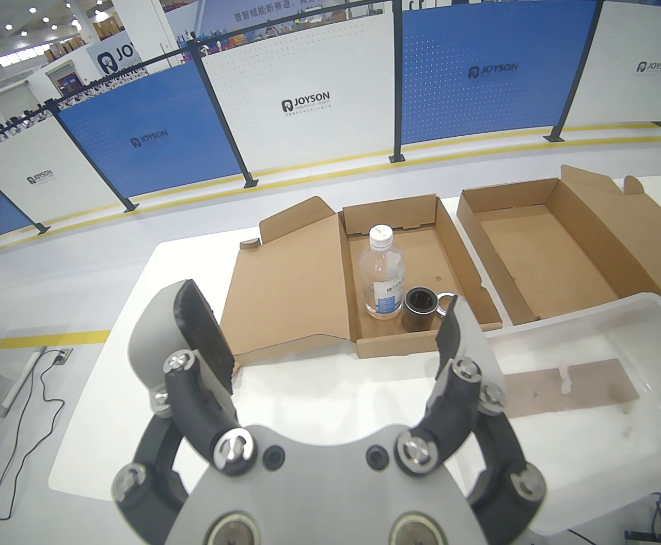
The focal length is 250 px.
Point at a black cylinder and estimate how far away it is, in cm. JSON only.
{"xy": [419, 308], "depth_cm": 38.1}
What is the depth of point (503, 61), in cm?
174.0
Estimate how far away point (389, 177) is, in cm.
214.9
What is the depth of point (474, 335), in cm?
9.7
